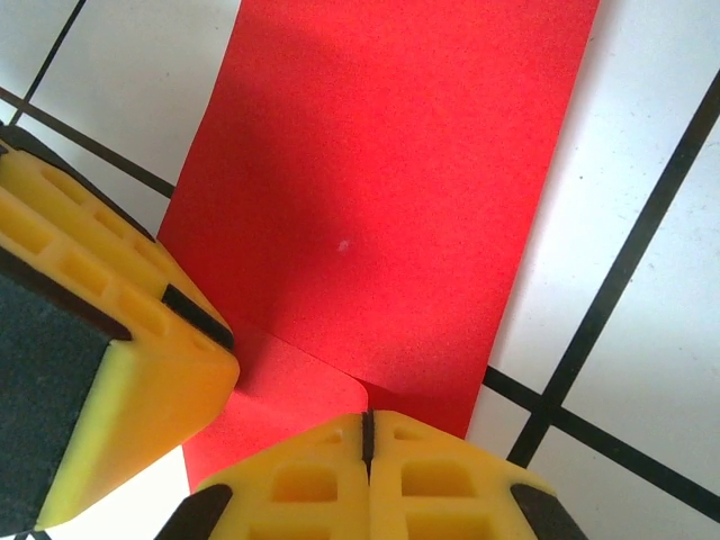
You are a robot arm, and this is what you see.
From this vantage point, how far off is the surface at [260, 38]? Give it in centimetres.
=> 12.9
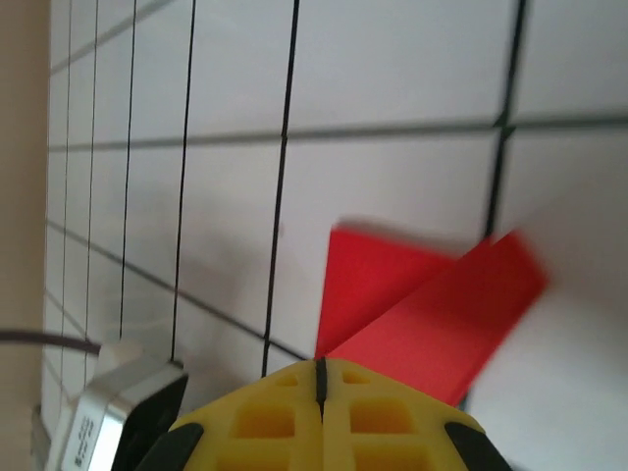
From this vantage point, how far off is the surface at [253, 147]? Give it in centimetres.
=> 19.9
